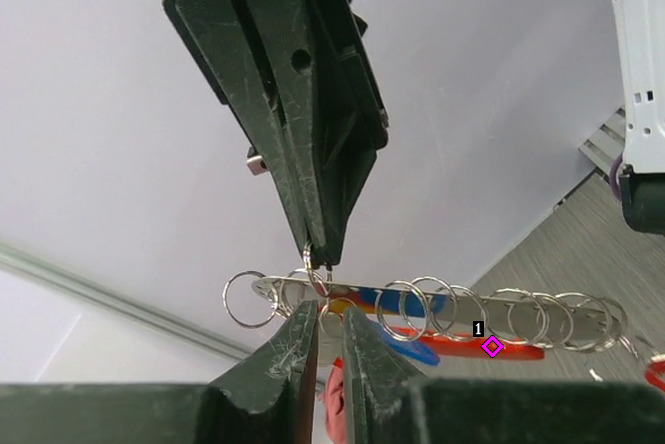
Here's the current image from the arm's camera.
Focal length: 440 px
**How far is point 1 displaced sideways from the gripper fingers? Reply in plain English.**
2.6 inches right to line up with point 1.

